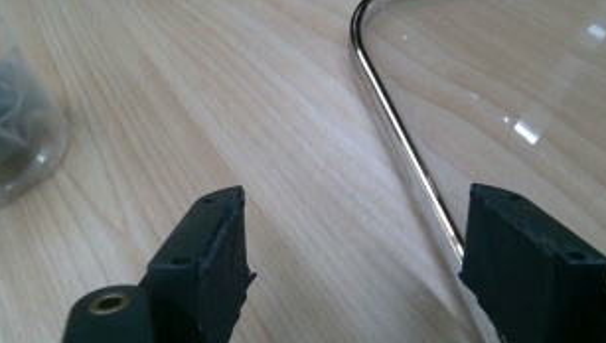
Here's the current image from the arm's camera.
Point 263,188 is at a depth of 13.8 centimetres.
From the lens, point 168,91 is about 16.5 centimetres away.
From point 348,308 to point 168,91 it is 10.5 centimetres.
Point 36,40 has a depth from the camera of 18.8 centimetres.
